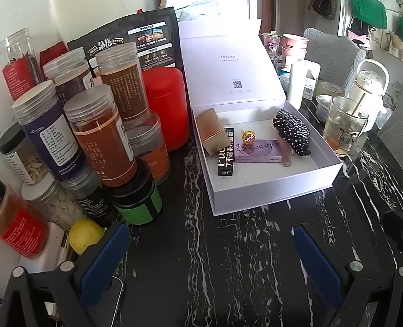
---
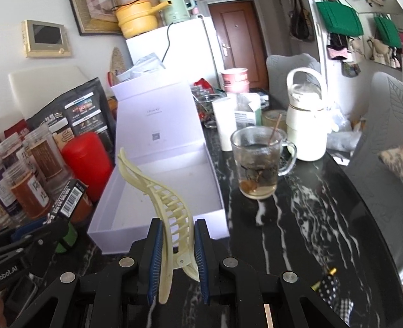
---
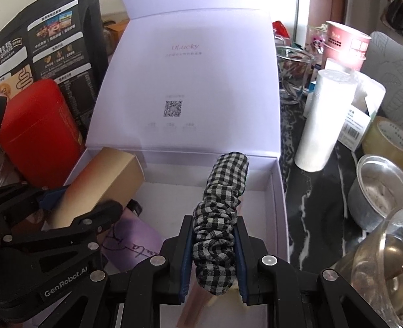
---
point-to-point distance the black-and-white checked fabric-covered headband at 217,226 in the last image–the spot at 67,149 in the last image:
7.8 inches.
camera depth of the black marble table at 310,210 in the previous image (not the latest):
11.5 inches.
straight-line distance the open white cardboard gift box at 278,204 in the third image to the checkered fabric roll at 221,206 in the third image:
3.1 inches.
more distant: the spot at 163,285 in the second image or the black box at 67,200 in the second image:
The black box at 67,200 in the second image.
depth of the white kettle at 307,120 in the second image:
13.7 inches.
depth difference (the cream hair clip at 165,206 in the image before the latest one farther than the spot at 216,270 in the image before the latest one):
2.1 inches.
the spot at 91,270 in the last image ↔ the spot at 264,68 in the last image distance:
9.5 inches.
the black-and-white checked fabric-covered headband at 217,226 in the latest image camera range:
4.0 inches.
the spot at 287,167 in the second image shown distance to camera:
13.7 inches.
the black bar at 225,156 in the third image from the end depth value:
13.7 inches.
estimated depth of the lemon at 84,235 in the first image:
9.0 inches.
